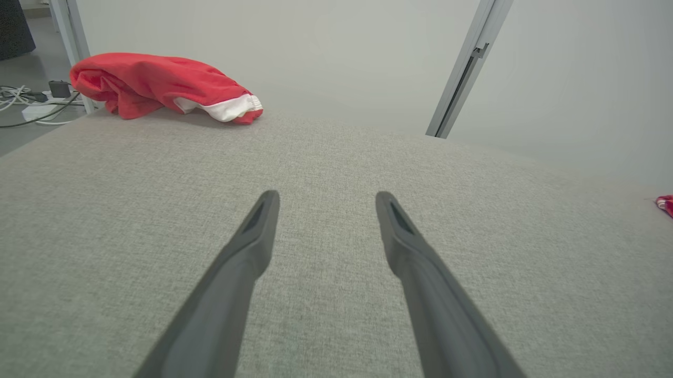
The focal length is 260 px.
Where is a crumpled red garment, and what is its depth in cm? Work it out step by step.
Position in the image: (157, 83)
Opposite edges: (71, 83), (250, 91)
Size in pixels = sqrt((250 - 71)**2 + (91 - 83)**2) = 179 px
Actual size ~ 21.5 cm
Depth = focal length * actual size / size in pixels = 260 * 21.5 / 179 = 31.2 cm
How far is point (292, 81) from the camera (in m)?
0.693
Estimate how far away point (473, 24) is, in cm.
58.6
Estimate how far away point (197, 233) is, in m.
0.191
